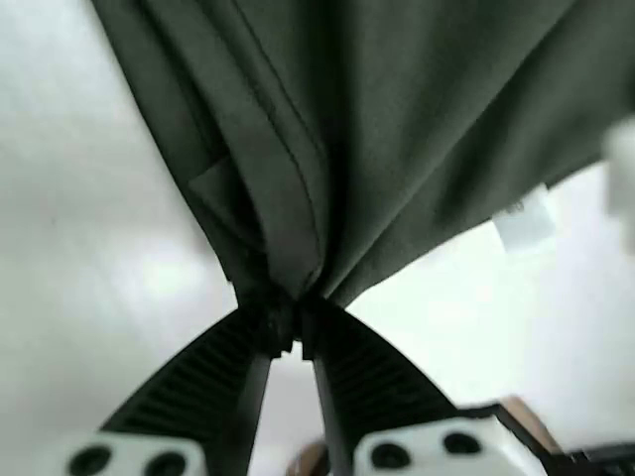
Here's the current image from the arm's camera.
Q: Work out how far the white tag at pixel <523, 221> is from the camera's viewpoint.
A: 15.1 cm
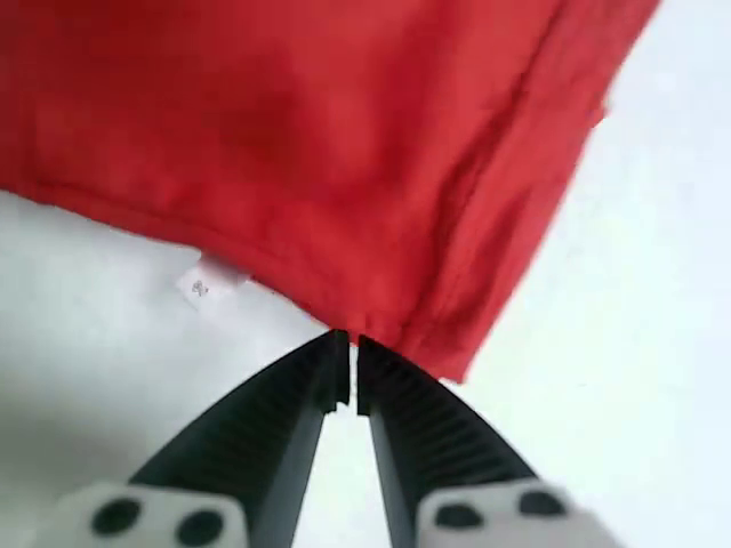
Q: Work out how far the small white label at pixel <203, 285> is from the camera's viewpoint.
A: 17.4 cm
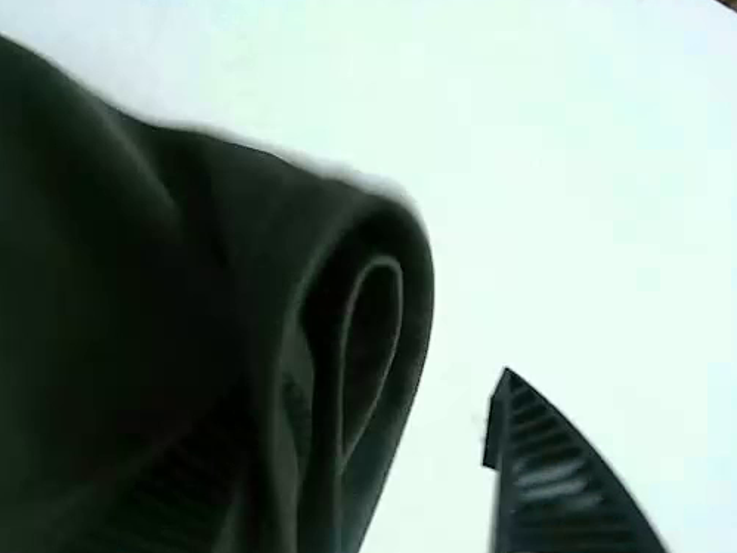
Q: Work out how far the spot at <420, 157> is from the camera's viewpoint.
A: 24.1 cm
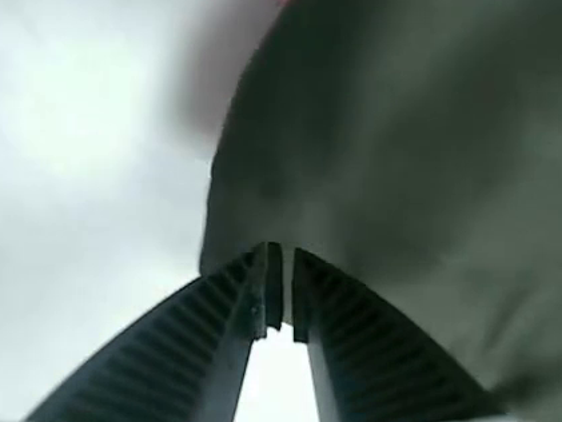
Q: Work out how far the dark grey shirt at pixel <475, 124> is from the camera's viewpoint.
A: 15.5 cm
